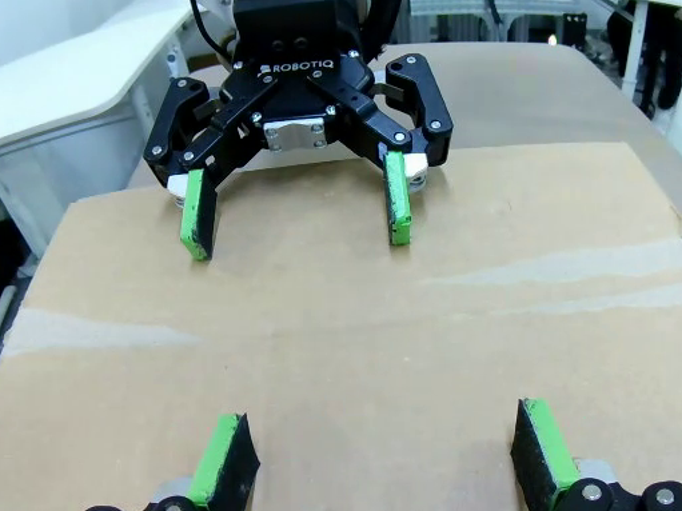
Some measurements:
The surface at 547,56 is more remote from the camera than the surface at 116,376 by 435 millimetres.
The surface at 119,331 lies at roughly 193 millimetres from the camera.
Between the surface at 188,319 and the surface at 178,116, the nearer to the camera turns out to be the surface at 188,319.
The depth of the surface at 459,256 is 204 millimetres.
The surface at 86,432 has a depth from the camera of 158 millimetres.
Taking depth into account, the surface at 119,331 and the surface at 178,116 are 112 millimetres apart.
